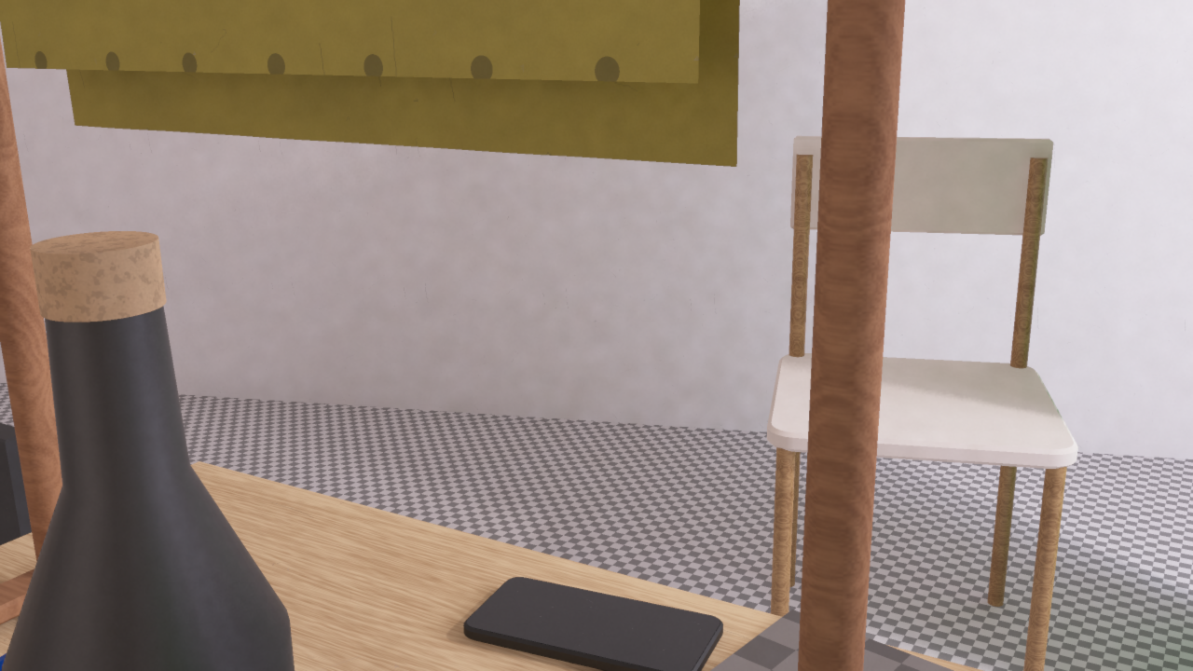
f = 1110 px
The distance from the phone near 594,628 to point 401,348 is 2.5 metres.
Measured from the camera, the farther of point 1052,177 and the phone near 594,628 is point 1052,177.
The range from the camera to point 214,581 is 0.3 metres.
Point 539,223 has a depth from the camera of 2.9 metres.
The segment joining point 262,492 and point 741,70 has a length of 2.1 metres.
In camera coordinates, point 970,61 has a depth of 2.6 metres.
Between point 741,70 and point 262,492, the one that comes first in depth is point 262,492.
